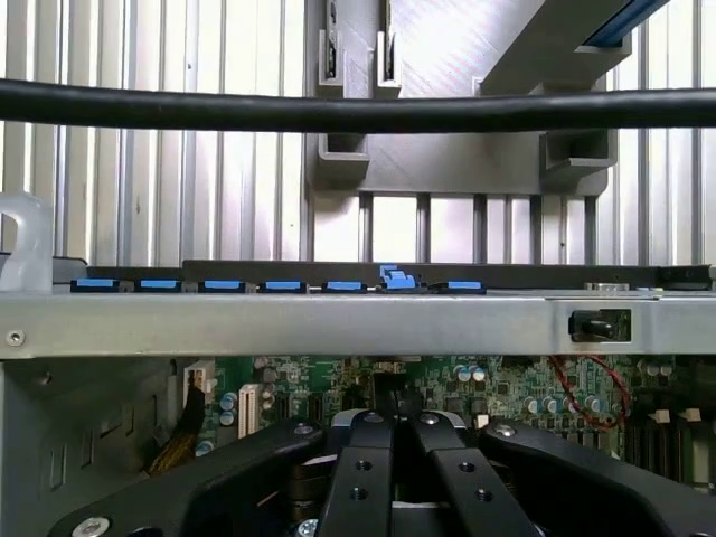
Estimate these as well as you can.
Depth check: is the case wall at (335, 323) in front of the raised blue clip at (392, 276) from the camera's point of view? Answer in JSON. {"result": true}
Depth check: is the spot at pixel (691, 20) in front of the spot at pixel (553, 322) from the camera's point of view? Answer in JSON. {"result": false}
Depth check: is the spot at pixel (446, 161) in front of the spot at pixel (68, 459) from the camera's point of view? Answer in JSON. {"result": false}
